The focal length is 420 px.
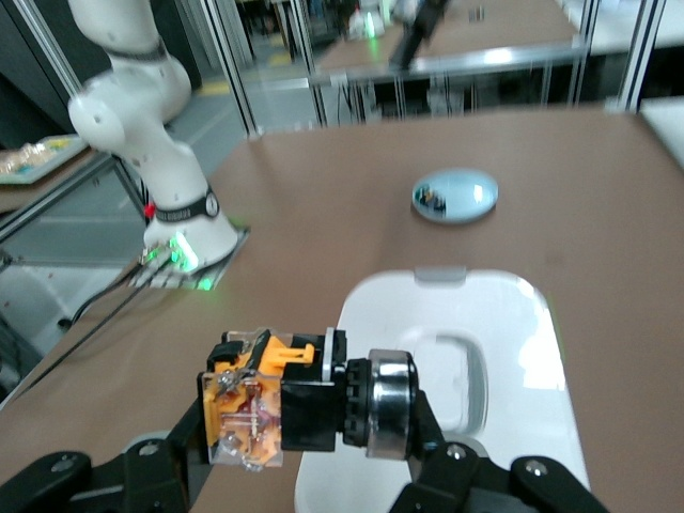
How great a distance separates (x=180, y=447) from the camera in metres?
0.118

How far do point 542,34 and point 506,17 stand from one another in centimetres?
43.6

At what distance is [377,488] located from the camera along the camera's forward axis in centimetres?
35.4

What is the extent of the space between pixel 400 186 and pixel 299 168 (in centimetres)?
32.6

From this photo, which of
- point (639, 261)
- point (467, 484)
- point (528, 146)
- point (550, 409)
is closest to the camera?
point (467, 484)

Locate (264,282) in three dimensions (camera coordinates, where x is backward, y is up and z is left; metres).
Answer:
(-0.817, -0.048, 0.158)

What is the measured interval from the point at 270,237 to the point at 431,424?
83.6 cm

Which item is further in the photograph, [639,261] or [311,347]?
[639,261]

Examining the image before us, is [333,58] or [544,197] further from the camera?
[333,58]

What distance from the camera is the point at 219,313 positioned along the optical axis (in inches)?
30.29

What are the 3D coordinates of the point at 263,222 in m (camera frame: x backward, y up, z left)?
(-0.990, 0.085, 0.194)

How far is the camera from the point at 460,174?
96.1 cm

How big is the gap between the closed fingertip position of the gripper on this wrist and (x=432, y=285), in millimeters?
377

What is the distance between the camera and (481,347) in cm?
43.9

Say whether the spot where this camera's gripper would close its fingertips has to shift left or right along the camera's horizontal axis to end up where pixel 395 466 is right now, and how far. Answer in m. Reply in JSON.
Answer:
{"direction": "right", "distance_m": 0.057}

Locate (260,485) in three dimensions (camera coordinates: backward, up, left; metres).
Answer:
(-0.512, -0.284, 0.105)

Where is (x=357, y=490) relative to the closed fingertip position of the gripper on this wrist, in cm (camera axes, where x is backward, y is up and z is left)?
(-19.3, -14.1, -2.2)

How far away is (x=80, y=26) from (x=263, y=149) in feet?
2.470

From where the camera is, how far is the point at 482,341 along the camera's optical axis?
0.445 metres

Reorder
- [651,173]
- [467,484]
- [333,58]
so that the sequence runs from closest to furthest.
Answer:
[467,484] → [651,173] → [333,58]

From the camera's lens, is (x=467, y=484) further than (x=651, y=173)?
No

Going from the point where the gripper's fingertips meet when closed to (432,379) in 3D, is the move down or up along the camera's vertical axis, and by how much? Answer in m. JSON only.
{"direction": "down", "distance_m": 0.065}

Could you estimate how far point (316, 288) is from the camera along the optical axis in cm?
78.0

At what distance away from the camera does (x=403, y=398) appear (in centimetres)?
12.5

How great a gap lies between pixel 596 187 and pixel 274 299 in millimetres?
713

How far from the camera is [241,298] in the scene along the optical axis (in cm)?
79.2

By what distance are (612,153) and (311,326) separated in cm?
82.0
